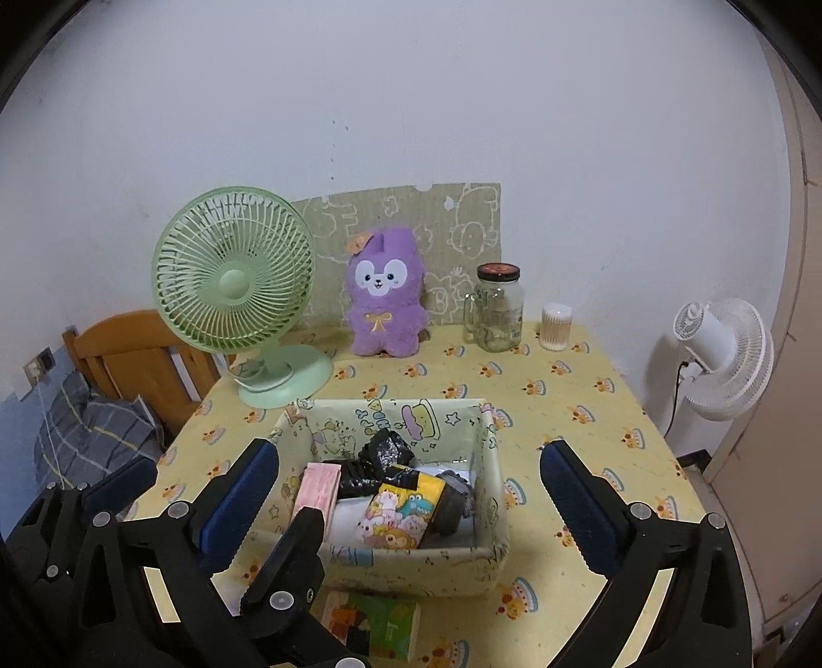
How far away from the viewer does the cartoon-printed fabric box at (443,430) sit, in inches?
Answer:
11.5
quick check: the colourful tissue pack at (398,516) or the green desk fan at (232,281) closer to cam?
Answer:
colourful tissue pack
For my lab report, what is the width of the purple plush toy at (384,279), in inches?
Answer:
4.8
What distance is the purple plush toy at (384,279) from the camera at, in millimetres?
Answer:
511
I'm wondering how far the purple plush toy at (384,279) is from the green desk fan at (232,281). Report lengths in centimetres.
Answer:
25.9
